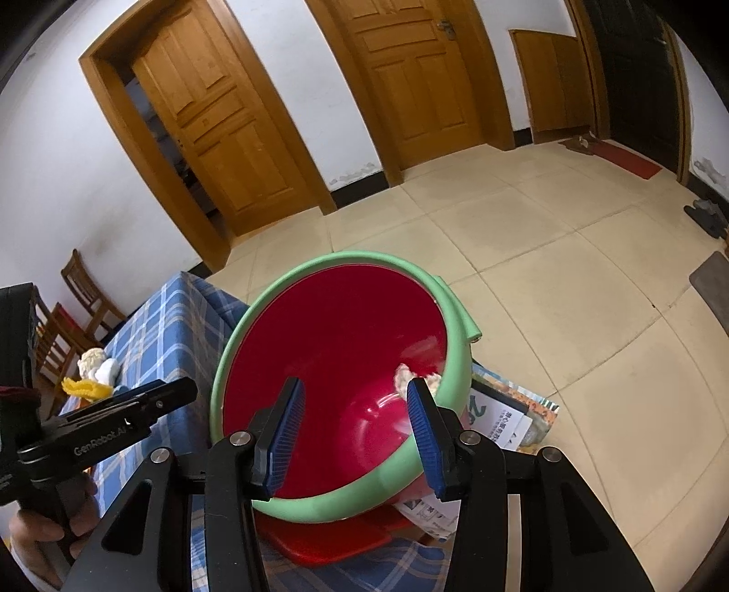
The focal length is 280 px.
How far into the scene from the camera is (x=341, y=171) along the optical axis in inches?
60.01

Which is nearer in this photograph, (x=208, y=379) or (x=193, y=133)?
(x=208, y=379)

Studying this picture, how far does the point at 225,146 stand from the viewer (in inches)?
59.66

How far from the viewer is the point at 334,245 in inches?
54.56

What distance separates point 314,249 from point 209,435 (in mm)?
1306

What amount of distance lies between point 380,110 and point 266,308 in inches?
63.67

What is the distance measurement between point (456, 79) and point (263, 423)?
215.9 centimetres

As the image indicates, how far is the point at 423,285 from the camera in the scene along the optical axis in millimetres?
220

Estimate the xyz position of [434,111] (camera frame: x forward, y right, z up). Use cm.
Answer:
(150.0, 51.4, 134.8)

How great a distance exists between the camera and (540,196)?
1.07 m

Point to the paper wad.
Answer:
(403, 375)

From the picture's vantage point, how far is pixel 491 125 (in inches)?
58.87

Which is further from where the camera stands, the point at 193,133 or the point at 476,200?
the point at 193,133

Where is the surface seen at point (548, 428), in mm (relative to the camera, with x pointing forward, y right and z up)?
(295, 260, -161)

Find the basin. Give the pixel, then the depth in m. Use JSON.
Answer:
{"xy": [346, 259], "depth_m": 0.277}

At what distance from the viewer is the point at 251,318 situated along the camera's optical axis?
11.60 inches

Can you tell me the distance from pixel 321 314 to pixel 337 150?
143.9cm

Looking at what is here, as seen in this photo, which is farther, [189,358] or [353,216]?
[353,216]

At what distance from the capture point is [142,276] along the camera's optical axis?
166.7 centimetres
